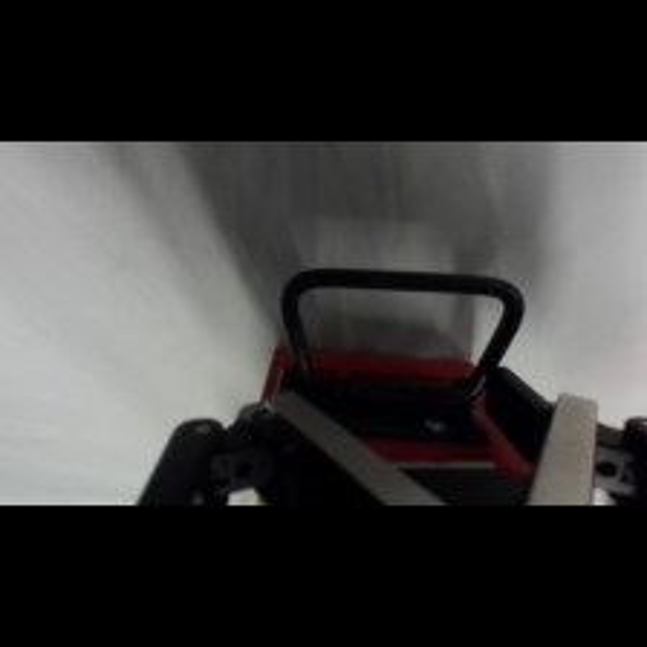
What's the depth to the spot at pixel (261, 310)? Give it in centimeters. ~18.9 centimeters
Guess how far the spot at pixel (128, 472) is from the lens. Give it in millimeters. ~264 millimeters
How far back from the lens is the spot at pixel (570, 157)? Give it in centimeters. ~14.6 centimeters
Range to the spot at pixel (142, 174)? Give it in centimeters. ~15.7 centimeters
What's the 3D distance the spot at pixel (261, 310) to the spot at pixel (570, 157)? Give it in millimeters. ~156 millimeters
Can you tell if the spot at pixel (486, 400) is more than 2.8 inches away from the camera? Yes
